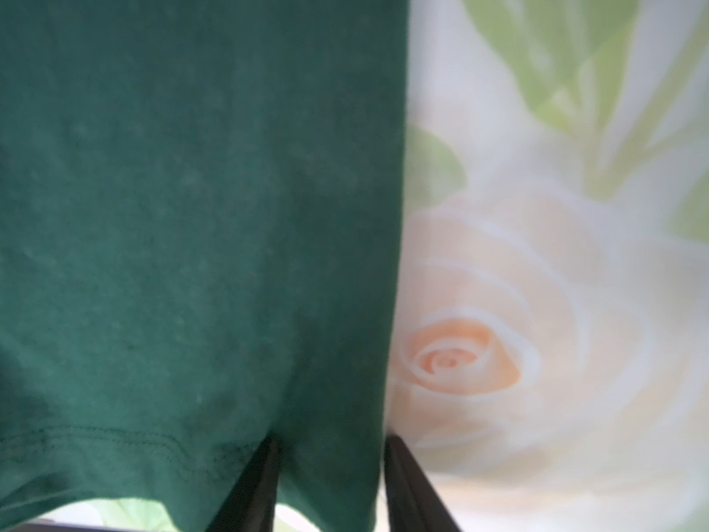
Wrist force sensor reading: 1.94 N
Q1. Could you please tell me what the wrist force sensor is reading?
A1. The wrist force sensor is reading 1.94 N.

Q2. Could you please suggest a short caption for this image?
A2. Green hemmed cloth resting on a rose-patterned surface.

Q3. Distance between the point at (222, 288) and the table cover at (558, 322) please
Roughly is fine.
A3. 0.09 m

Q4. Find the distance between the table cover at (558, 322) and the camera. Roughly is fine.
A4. 0.08 m

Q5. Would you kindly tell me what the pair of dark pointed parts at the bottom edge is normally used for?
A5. They are gripper fingers, normally used for grasping and holding objects.

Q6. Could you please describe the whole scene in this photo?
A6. A piece of dark green fabric with a stitched hem covers the left side of the view. It lies on a pale surface printed with a large peach rose and green leaves. The photo is close up and slightly blurry.

